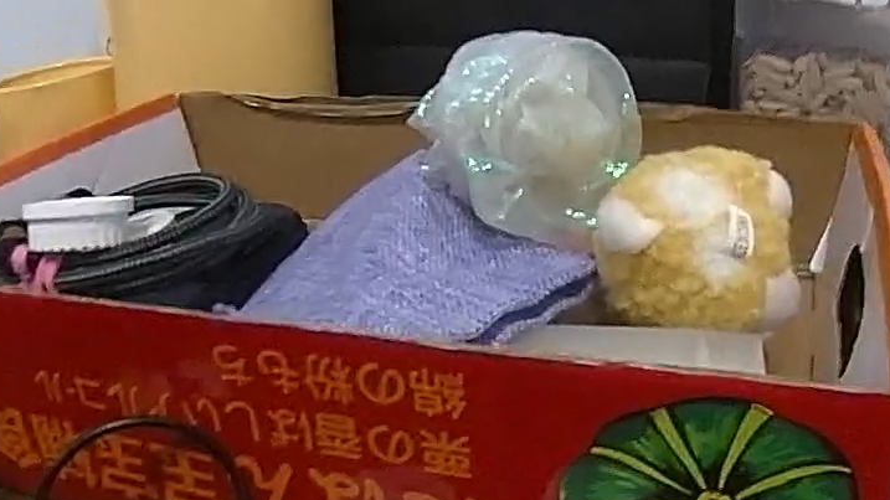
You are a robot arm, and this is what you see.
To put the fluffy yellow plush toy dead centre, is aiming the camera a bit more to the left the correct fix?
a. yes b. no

b

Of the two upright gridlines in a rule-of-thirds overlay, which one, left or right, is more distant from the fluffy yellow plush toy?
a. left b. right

a

